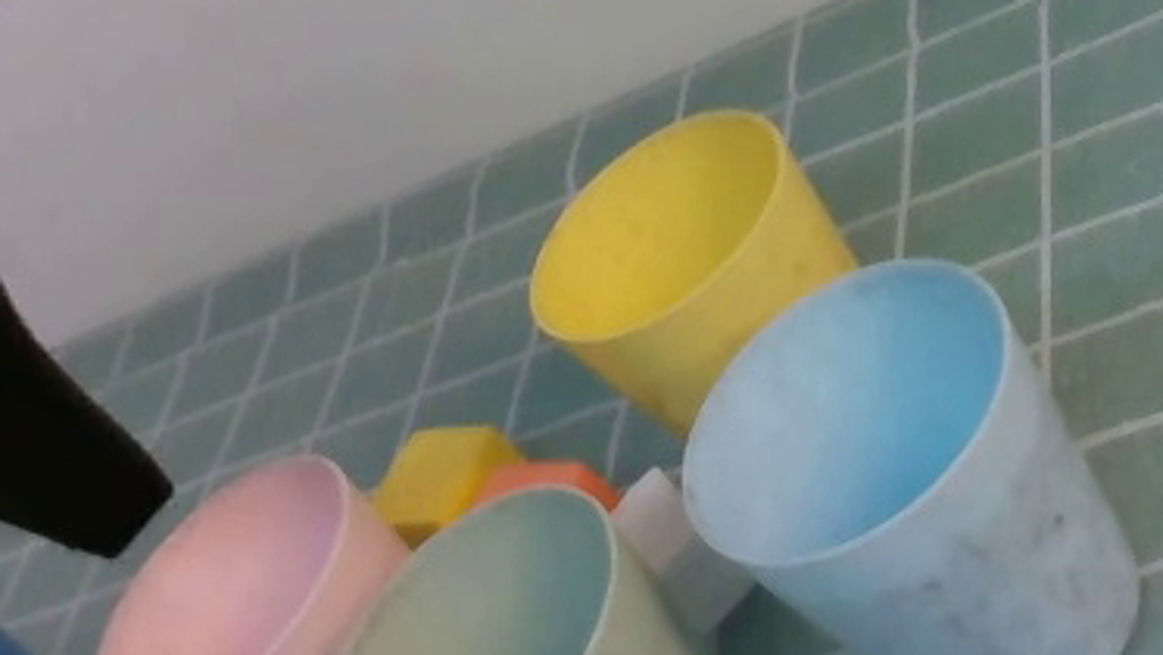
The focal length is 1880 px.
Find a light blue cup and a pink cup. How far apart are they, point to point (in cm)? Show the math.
Light blue cup: pixel (880, 460), depth ≈ 44.0 cm
Pink cup: pixel (222, 640), depth ≈ 47.6 cm
Gap across the image ≈ 17.2 cm
Depth gap = 47.6 - 44.0 = 3.6 cm
Distance = sqrt(gap across the image^2 + depth gap^2) = sqrt(17.2^2 + 3.6^2) = 17.6 cm
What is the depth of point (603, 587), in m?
0.427
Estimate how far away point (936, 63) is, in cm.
62.6
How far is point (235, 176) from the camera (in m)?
0.776
